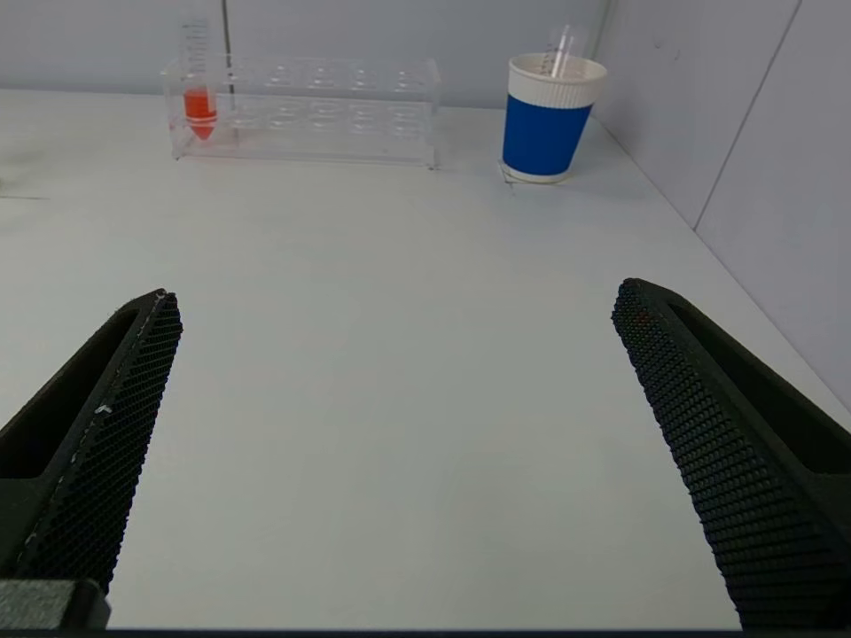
Width across the blue-banded paper cup, please. (Unit: centimeters) Roughly is fine. Leave out the unit. 6
How far into the scene is the blue-banded paper cup, counting from the camera? (Unit: centimeters) Roughly is fine. Leave out the unit. 45
